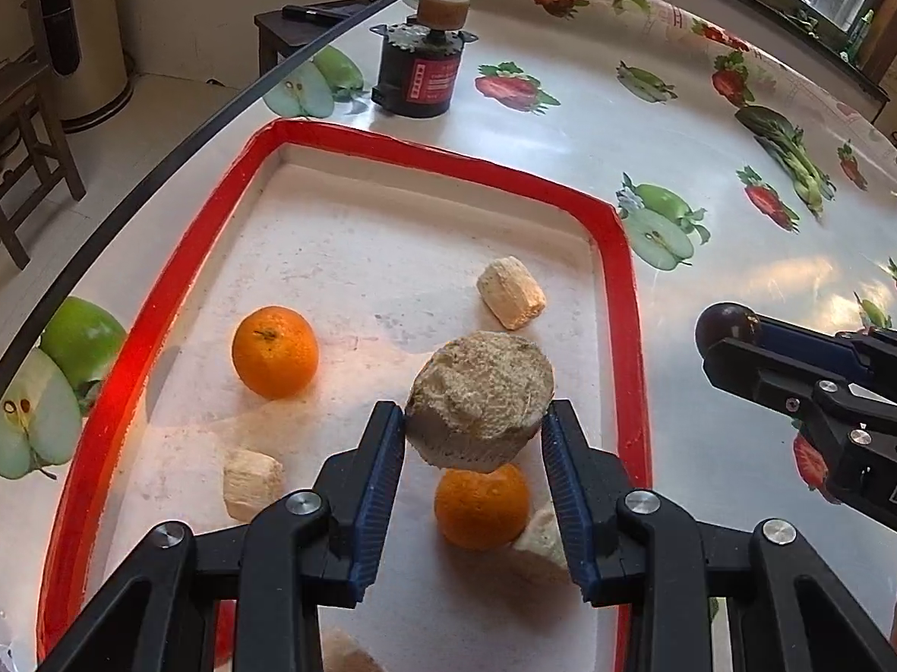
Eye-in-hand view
how wide the beige chunk seen at (x=479, y=399) is? A rough figure will do. Answer: Approximately 0.03 m.
Which of these is closer to the viewer: the orange seen at (x=479, y=509) or the beige chunk seen at (x=479, y=399)? Answer: The beige chunk.
Camera-to-tray seen at (x=374, y=235) range? A rough figure will do. Answer: Approximately 0.24 m.
